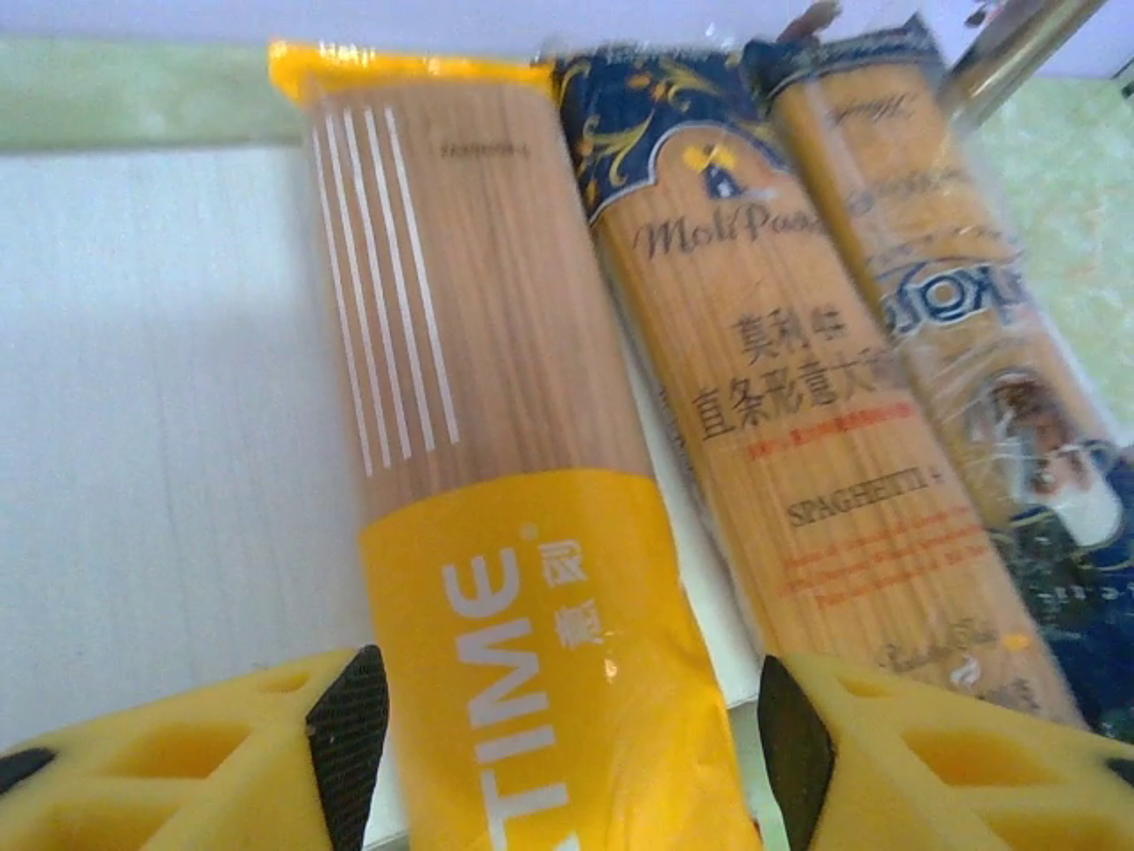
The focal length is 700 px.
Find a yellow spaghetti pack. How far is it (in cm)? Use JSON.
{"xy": [560, 722], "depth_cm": 13.9}
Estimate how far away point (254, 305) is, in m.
0.195
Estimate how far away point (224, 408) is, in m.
0.180
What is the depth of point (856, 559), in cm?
17.5
